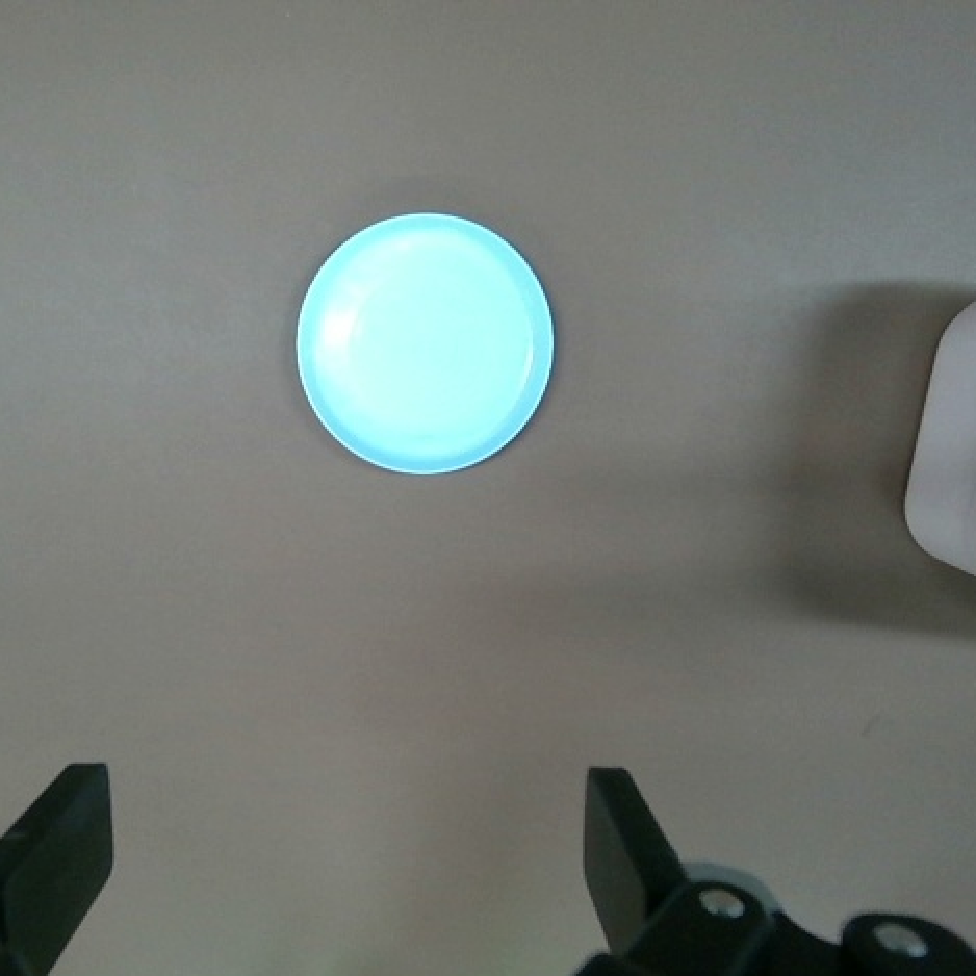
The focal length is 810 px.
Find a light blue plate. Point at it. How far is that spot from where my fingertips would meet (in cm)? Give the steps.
Where the fingertips would meet: at (347, 813), depth ≈ 16.4 cm
Light blue plate: at (425, 323), depth ≈ 59.2 cm
Ahead = object depth - fingertip depth = 59.2 - 16.4 = 42.8 cm
Right of the fingertips ≈ 3.1 cm
Down from the fingertips ≈ -19.8 cm
Straight-line distance = √(ahead² + right² + down²) = √(42.8² + 3.1² + (-19.8)²) = 47.3 cm
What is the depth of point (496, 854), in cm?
66.3
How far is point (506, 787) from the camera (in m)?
0.653
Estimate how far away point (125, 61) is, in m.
0.577
